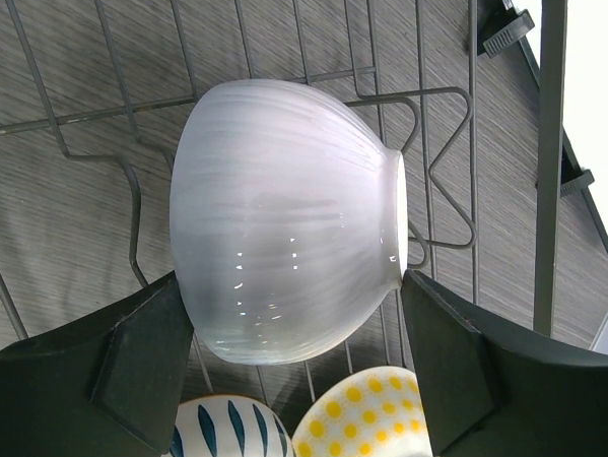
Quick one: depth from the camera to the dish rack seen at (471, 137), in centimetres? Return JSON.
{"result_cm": 29.6}
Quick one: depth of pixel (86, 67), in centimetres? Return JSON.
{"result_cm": 18.6}
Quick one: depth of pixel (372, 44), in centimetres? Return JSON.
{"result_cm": 24.5}
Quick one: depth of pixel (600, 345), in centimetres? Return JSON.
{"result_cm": 46.7}
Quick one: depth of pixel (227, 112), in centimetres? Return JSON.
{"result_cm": 11.9}
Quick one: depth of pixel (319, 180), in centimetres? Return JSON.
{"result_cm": 11.5}
